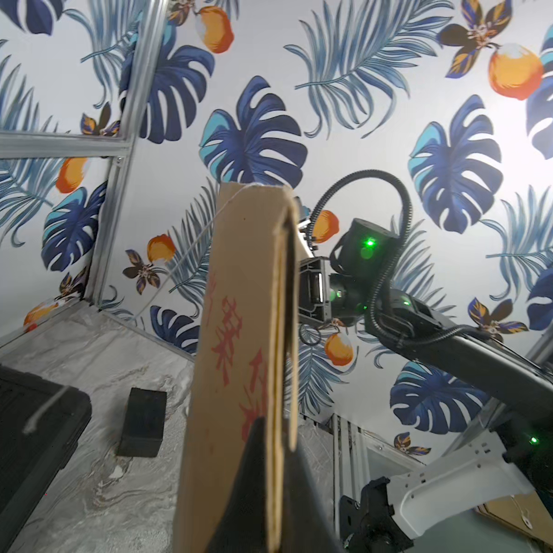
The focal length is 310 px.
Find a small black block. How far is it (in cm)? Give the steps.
Pixel: (146, 406)
Opposite edges: (124, 420), (163, 427)
Span in the image = sqrt((163 - 124)^2 + (427 - 420)^2) = 40 px
Physical span: about 6.9 cm
Distance = focal length * physical span / span in the image = 310 * 6.9 / 40 = 53.5 cm
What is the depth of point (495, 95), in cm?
56.9
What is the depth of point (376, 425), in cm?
81.9
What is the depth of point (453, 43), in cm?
56.2
